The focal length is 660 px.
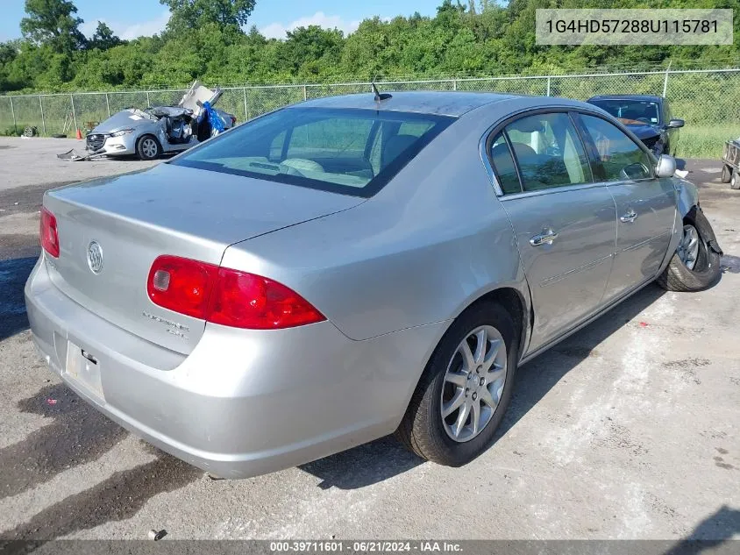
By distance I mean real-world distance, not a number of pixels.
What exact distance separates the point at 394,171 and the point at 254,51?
4048cm

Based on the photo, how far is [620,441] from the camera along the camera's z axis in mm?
3234

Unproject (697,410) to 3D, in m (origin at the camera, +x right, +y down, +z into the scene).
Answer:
(1.75, 0.71, 3.52)

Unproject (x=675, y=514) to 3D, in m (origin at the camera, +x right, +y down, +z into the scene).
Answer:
(1.25, 0.97, 2.69)

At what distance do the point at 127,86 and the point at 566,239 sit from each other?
38.9m

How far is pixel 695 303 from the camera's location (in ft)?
17.2

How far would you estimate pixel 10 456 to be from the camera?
303 centimetres

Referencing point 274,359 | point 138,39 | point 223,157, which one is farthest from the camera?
point 138,39

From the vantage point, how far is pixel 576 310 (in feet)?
12.1

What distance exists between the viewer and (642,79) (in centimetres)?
1843

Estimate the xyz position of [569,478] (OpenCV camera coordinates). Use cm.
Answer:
(89, 89, 293)

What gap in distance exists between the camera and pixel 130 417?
2.39 meters

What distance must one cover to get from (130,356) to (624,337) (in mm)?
3436

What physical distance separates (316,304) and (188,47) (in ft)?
163

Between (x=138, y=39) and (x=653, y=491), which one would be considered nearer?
(x=653, y=491)

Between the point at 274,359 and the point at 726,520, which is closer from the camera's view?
the point at 274,359

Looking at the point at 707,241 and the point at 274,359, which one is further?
the point at 707,241

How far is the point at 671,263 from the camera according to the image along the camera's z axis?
524 cm

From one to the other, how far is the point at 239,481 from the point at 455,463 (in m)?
0.96

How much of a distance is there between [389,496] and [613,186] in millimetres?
2275

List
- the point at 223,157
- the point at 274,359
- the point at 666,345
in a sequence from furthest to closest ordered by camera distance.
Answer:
the point at 666,345
the point at 223,157
the point at 274,359

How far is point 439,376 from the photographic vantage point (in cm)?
270

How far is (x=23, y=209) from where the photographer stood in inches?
357
